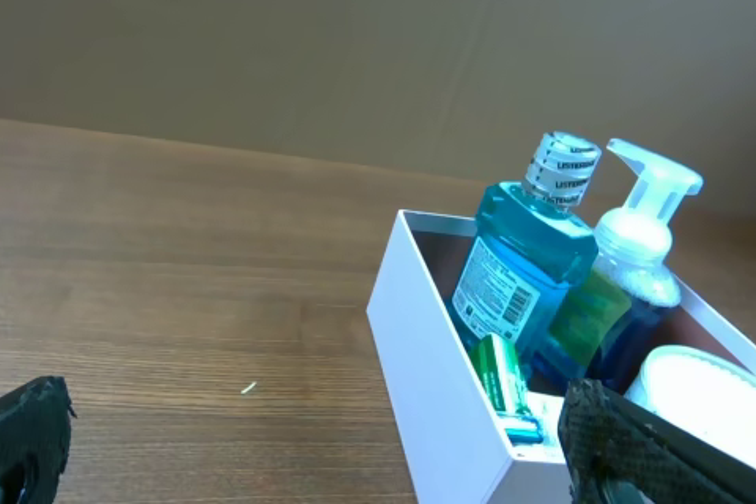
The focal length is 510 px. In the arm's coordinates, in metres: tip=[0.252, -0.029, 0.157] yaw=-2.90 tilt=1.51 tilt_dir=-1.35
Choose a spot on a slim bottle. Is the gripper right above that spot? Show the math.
Slim bottle: at (531, 257)
Where the gripper would land: below the picture
Error right in the picture ≈ 0.137 m
Error up in the picture ≈ 0.176 m
Picture right, in the arm's axes = (cos(yaw), sin(yaw)) = (cos(-2.90), sin(-2.90)) = (-0.971, -0.239)
Picture up, in the arm's axes = (-sin(yaw), cos(yaw)) = (0.239, -0.971)
Move = error right × picture right + error up × picture up = 0.137 × (-0.971, -0.239) + 0.176 × (0.239, -0.971) = (-0.091, -0.204) m
Goal = tip + move = (0.252, -0.029) + (-0.091, -0.204) = (0.161, -0.233) m
Distance to move = √((-0.091)² + (-0.204)²) = 0.223 m
Lined up (within 0.02 m)? 0.223 ≥ 0.02, so no
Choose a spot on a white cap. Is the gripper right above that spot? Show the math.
White cap: at (633, 235)
Where the gripper would land: below the picture
Error right in the picture ≈ 0.209 m
Error up in the picture ≈ 0.201 m
Picture right, in the arm's axes = (cos(yaw), sin(yaw)) = (cos(-2.90), sin(-2.90)) = (-0.971, -0.239)
Picture up, in the arm's axes = (-sin(yaw), cos(yaw)) = (0.239, -0.971)
Move = error right × picture right + error up × picture up = 0.209 × (-0.971, -0.239) + 0.201 × (0.239, -0.971) = (-0.155, -0.245) m
Goal = tip + move = (0.252, -0.029) + (-0.155, -0.245) = (0.097, -0.274) m
Distance to move = √((-0.155)² + (-0.245)²) = 0.290 m
Lined up (within 0.02 m)? 0.290 ≥ 0.02, so no
